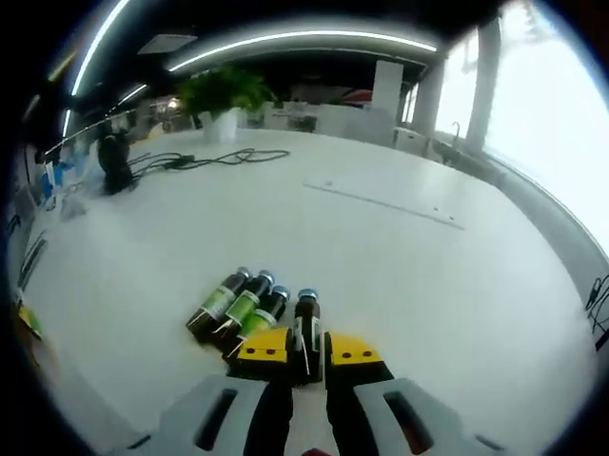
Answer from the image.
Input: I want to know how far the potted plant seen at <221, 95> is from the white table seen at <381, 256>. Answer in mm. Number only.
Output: 682
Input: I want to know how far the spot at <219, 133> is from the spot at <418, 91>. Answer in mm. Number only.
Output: 4722
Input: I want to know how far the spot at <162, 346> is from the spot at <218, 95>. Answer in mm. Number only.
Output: 702
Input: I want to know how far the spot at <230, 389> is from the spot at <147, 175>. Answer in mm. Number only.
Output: 562
